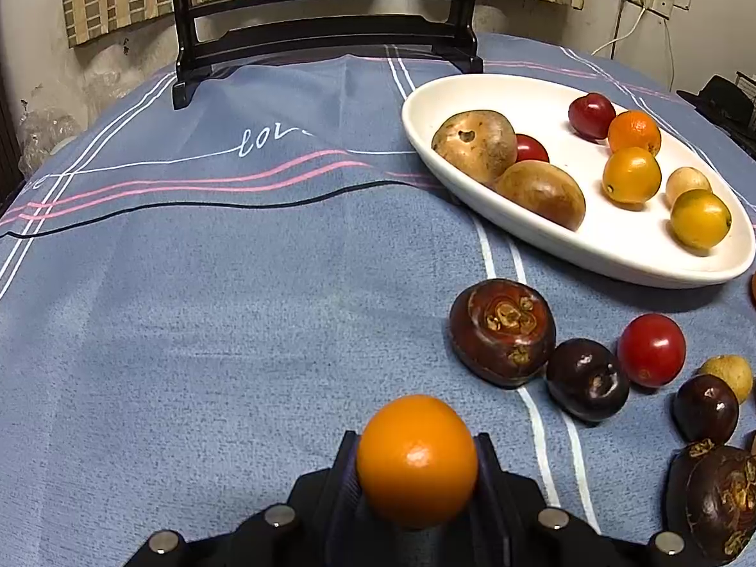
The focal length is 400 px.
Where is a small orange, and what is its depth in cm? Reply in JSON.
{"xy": [417, 460], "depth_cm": 9.4}
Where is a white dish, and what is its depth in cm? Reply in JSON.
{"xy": [608, 251], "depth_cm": 14.6}
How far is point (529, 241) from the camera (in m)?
0.17
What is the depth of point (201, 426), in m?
0.12
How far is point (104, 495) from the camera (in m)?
0.10
